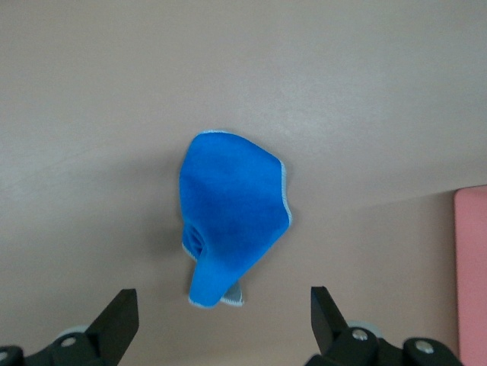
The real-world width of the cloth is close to 14 cm.
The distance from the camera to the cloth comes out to 38 cm.
